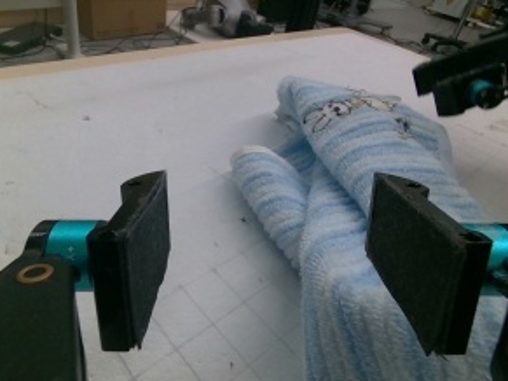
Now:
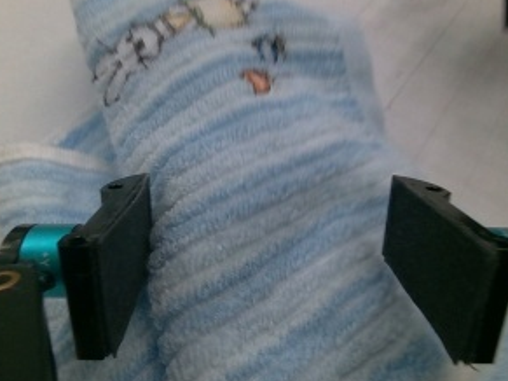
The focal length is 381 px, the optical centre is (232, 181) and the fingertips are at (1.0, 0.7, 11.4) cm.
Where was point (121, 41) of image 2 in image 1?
[325, 106]
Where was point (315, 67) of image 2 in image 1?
[423, 141]
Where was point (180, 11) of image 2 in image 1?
[357, 100]
